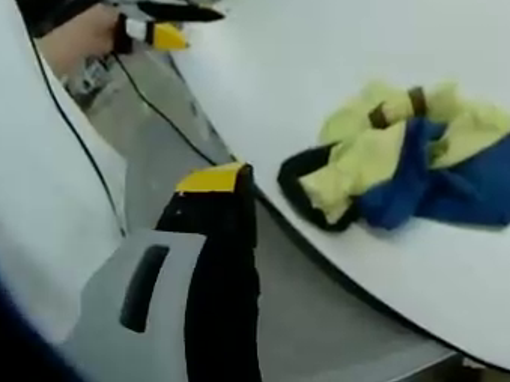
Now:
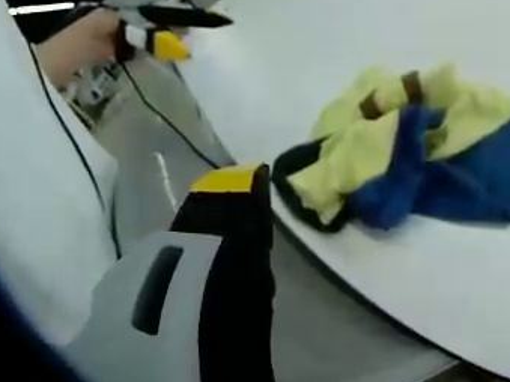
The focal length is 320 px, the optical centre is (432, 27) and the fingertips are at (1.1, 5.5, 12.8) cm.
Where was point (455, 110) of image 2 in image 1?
[456, 124]
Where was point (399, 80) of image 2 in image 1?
[406, 94]
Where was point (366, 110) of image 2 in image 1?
[375, 120]
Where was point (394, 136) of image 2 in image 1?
[401, 145]
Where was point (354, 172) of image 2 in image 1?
[362, 176]
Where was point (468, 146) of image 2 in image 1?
[467, 157]
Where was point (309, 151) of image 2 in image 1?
[318, 155]
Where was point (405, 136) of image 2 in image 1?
[410, 145]
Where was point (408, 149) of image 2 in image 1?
[413, 158]
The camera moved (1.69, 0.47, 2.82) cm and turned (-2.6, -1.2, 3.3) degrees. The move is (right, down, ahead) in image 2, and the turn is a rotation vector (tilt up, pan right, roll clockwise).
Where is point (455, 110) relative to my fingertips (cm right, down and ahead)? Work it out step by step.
In image 1: (456, 124)
Lens distortion: too large to triangulate
Depth ~ 33.6 cm
Right of the camera ~ 2.5 cm
Down from the camera ~ 8.9 cm
Offset = (right, down, depth) - fingertips = (2.5, 8.9, 33.6) - (1.1, 5.5, 12.8) = (1.4, 3.4, 20.8) cm
Between the fingers? no
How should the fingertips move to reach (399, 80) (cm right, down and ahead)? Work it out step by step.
In image 1: (406, 94)
Lens distortion: small
Corrected for the turn = (406, 94) rotated by (2.6, 1.2, -3.3) degrees = (416, 80)
Parallax in x = 416 - 399 = 17 px
Pixels from centre = 416 - 432 = -16 px
Depth = (focal length * move right - pixels from centre * move ahead) / parallax = (320 * 1.69 - (-16) * 2.82) / 17 = (540.8 - (-45.12)) / 17 = 585.92 / 17 = 34.5 cm
Right of the camera = (x - centre x) * depth / focal length = (399 - 432) * 34.5 / 320 = -3.6 cm
Down from the camera = (y - centre y) * depth / focal length = (80 - 27) * 34.5 / 320 = 5.7 cm
Offset = (right, down, depth) - fingertips = (-3.6, 5.7, 34.5) - (1.1, 5.5, 12.8) = (-4.7, 0.2, 21.7) cm
Between the fingers? no
